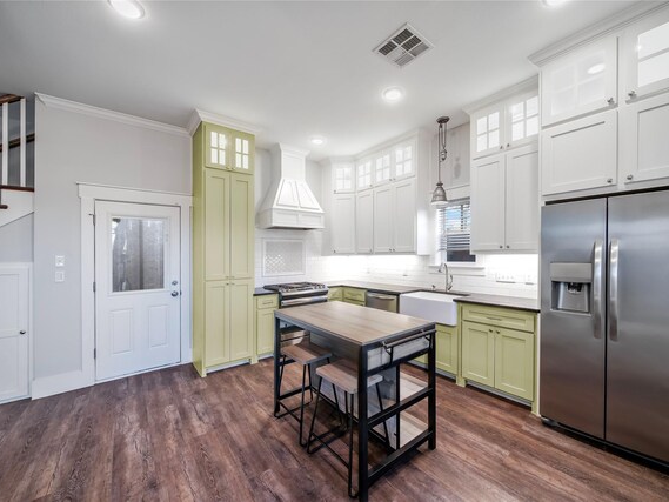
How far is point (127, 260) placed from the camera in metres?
3.54

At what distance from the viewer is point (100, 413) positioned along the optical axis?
2.73 metres

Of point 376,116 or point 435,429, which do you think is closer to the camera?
point 435,429

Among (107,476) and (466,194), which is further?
(466,194)

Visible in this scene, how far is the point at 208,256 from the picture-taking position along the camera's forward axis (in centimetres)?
351

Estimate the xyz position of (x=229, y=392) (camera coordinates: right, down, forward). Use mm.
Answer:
(-1071, 1460, 3067)

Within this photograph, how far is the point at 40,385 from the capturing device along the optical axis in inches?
120

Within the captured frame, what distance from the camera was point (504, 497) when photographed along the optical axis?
64.8 inches

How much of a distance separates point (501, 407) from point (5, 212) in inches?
199

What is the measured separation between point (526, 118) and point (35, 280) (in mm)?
5074

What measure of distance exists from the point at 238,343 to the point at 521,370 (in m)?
3.12

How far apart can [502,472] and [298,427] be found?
1513 millimetres

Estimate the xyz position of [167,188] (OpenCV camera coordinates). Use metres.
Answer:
(-2.06, -0.78, 3.73)

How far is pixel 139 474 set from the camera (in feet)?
6.48

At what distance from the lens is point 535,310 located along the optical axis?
2.39 meters

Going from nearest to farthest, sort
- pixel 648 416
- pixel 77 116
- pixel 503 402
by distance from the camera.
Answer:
pixel 648 416 → pixel 503 402 → pixel 77 116

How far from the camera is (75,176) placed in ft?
10.7

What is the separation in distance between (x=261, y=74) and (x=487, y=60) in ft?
6.46

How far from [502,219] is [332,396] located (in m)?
2.35

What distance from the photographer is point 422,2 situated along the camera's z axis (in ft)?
6.11

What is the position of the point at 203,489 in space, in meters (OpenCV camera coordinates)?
(-0.79, 1.46, 1.82)

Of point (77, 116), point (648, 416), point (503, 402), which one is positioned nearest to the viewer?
point (648, 416)

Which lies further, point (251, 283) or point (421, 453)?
point (251, 283)
